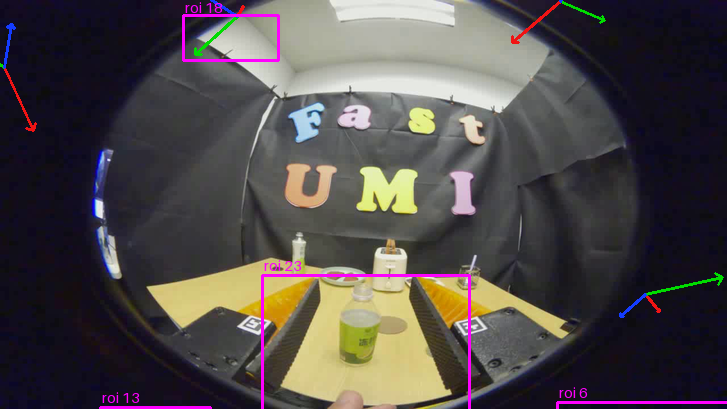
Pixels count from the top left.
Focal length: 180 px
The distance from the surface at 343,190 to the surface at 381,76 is 1231 mm.
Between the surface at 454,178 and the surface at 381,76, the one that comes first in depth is the surface at 454,178.
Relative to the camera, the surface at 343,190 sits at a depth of 1012 mm.
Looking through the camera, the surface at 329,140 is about 1064 mm away.
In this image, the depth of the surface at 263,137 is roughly 1019 mm.
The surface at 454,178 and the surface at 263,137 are 1289 mm apart.
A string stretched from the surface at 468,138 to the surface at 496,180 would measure 375 mm.
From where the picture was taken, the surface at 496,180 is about 992 mm away.
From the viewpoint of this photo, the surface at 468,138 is 1036 mm away.
